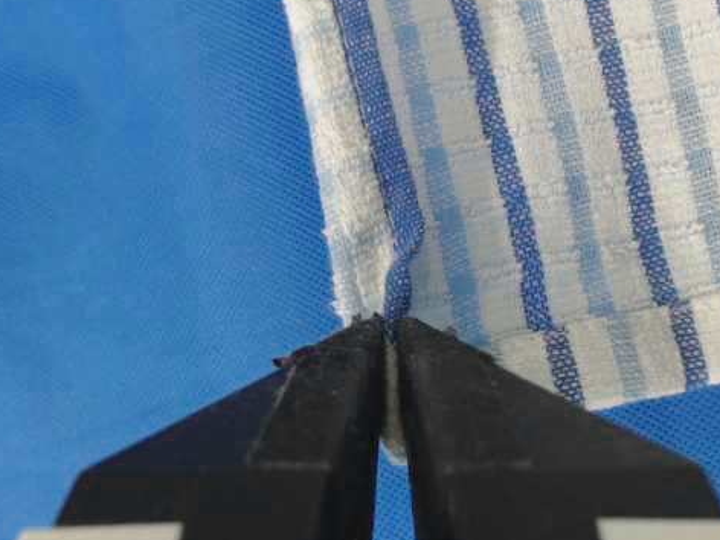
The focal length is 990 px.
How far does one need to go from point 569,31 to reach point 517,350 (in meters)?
0.062

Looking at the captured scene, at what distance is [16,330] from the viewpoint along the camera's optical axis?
227 mm

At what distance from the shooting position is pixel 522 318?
18.9cm

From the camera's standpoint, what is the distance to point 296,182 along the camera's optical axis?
0.208 metres

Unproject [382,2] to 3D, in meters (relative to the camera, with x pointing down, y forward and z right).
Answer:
(-0.052, 0.193, 0.004)

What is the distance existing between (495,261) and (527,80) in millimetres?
35

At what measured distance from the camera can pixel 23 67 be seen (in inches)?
9.00

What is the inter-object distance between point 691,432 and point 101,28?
0.152 metres

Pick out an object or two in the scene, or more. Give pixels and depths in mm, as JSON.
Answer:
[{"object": "towel", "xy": [638, 128], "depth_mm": 188}]

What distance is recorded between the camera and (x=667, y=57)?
18.8 cm

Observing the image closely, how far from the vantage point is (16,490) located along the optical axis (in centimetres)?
22.6

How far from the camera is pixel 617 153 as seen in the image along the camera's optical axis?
18.9cm

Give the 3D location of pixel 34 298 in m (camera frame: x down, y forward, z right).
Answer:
(0.006, 0.226, -0.074)

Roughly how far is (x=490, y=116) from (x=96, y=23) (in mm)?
93

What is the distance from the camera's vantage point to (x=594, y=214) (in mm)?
188
